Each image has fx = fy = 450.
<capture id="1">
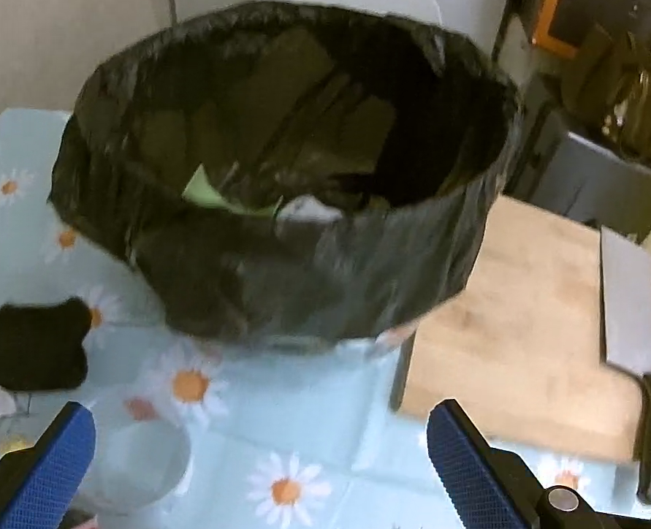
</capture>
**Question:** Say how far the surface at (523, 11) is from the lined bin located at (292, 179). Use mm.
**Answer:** About 969 millimeters.

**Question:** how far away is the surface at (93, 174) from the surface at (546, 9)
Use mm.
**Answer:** About 1011 millimeters.

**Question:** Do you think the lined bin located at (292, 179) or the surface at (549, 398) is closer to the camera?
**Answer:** The surface at (549, 398).

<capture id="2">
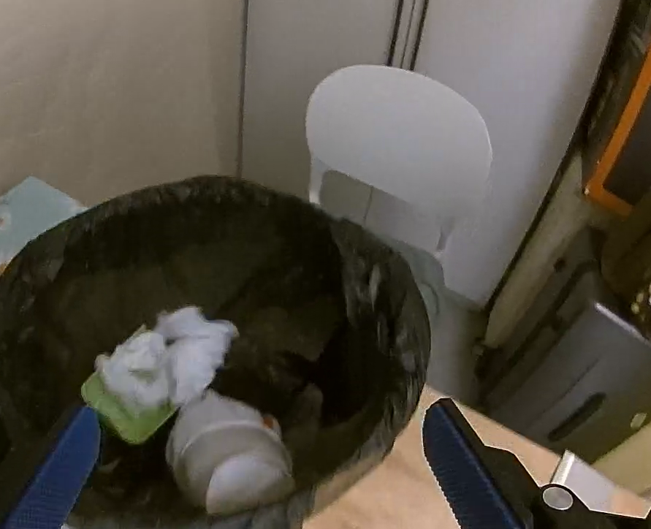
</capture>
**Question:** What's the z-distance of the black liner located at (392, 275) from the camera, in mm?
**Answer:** About 264 millimeters.

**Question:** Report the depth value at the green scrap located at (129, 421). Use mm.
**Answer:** About 316 millimeters.

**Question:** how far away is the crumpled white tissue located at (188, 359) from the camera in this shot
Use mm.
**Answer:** About 345 millimeters.

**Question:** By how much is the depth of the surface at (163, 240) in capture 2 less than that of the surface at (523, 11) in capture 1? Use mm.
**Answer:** 622 millimeters.

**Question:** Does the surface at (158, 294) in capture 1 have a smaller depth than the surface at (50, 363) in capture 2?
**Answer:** Yes.

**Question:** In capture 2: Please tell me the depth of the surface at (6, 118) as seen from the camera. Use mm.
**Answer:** About 529 millimeters.

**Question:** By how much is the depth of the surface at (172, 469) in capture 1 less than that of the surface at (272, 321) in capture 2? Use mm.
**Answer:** 121 millimeters.

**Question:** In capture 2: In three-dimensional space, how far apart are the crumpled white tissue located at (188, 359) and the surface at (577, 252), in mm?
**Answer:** About 864 millimeters.

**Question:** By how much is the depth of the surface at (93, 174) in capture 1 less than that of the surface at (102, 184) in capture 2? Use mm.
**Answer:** 582 millimeters.

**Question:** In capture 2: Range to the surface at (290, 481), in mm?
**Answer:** About 234 millimeters.

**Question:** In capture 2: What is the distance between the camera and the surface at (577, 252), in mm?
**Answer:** About 881 millimeters.

